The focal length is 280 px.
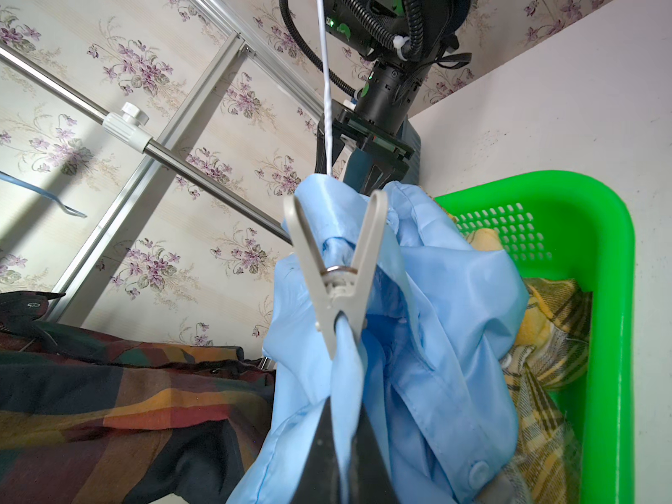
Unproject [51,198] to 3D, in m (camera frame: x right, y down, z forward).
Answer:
(-0.515, -0.091, 0.532)

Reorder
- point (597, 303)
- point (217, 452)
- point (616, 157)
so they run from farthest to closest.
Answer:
point (217, 452) → point (616, 157) → point (597, 303)

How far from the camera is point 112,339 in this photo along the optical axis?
46.7 cm

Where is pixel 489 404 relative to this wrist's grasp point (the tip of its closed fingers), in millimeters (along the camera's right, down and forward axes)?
(84, 32, 63)

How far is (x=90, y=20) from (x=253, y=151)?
36.9 centimetres

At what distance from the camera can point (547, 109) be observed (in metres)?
0.353

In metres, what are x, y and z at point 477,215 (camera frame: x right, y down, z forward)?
(0.133, -0.032, 0.261)

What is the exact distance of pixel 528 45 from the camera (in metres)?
0.497

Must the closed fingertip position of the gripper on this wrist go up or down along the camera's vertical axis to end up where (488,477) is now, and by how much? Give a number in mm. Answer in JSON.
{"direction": "down", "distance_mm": 57}

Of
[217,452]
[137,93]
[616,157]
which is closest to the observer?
[616,157]

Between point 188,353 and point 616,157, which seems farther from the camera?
point 188,353

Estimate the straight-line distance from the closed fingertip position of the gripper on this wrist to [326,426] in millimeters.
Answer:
19

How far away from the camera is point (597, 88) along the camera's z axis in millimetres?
313

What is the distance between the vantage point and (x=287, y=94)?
0.786 metres

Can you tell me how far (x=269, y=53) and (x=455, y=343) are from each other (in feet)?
2.615

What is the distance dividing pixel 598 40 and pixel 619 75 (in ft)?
0.262

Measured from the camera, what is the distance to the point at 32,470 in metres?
0.202

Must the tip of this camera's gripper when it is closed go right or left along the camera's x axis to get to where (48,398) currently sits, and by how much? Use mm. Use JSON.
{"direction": "left", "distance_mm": 250}

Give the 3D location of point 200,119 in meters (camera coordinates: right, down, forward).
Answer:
(-0.313, -0.288, 0.669)

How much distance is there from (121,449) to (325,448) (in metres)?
0.265

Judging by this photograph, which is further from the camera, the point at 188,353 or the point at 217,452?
the point at 188,353

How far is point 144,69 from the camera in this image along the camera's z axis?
0.617m

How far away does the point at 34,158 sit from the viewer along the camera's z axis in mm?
525

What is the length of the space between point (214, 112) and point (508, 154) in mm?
639

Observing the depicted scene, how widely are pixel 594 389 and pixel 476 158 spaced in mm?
347

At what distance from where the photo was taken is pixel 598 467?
0.123 meters

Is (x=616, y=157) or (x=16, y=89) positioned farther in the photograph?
(x=16, y=89)
